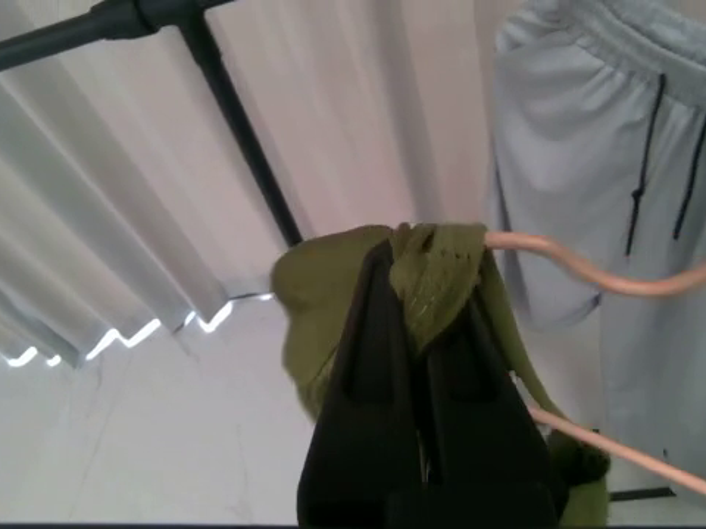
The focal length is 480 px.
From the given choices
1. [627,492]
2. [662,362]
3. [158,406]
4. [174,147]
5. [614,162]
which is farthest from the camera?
[158,406]

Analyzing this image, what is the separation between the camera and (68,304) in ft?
5.334

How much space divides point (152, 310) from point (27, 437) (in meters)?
0.578

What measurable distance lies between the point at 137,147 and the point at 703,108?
4.056ft

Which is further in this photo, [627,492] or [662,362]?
[627,492]

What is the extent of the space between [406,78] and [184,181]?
26.68 inches

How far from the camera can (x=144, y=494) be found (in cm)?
132.7

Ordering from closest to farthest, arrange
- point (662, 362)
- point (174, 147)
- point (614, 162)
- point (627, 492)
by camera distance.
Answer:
point (614, 162), point (662, 362), point (627, 492), point (174, 147)

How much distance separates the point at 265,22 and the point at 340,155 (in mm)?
385

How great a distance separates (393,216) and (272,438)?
0.736m

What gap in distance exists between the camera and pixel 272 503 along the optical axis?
47.82 inches

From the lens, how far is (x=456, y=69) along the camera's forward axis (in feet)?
3.596

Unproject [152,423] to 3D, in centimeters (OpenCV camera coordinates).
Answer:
(-61.9, 49.4, 147.0)

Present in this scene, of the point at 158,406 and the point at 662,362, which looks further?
the point at 158,406

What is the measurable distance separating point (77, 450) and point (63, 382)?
0.967ft

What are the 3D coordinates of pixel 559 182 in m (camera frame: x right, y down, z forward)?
(0.255, -0.101, 0.581)

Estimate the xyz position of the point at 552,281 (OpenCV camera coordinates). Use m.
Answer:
(0.299, 0.026, 0.707)

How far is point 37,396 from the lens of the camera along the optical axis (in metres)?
1.666

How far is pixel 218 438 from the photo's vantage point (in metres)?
1.378

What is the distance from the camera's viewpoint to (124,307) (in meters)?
1.664

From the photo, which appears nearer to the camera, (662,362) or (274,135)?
(662,362)

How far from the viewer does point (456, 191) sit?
4.534ft

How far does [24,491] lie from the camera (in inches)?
56.72
